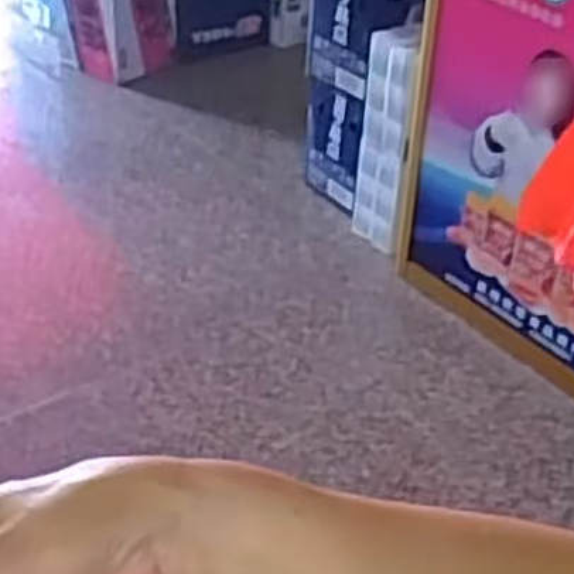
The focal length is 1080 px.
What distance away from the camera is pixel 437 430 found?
5.525 ft

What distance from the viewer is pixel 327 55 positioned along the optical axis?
2174 mm

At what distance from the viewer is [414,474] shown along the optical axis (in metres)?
1.594

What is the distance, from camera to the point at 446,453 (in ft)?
5.360

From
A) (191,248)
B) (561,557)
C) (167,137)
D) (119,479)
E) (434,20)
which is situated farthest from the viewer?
(167,137)

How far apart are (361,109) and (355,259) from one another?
296mm

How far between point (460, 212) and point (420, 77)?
0.244 meters

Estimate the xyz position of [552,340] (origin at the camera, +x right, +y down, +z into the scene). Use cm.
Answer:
(44.6, 8.9, 180.1)

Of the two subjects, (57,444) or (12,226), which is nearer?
(57,444)

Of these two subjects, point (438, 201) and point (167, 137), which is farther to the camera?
point (167, 137)

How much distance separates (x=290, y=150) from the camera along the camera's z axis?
2539 millimetres

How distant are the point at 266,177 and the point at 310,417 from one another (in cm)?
87.1

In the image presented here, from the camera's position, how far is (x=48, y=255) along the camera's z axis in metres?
2.132

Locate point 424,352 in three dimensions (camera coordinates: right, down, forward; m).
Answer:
(0.239, 0.114, 1.862)

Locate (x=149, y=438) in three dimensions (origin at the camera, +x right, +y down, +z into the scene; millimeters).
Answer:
(-213, 235, 1669)

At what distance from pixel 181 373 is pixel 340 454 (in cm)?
32.3

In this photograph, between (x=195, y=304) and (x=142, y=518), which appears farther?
(x=195, y=304)

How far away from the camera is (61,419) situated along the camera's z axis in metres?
1.657

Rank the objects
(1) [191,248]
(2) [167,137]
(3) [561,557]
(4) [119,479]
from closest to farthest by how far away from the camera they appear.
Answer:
(4) [119,479] < (3) [561,557] < (1) [191,248] < (2) [167,137]

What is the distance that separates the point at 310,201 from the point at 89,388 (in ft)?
2.567

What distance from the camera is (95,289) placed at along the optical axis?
2021mm

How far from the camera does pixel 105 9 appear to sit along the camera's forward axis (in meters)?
2.818

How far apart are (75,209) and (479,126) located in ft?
3.005
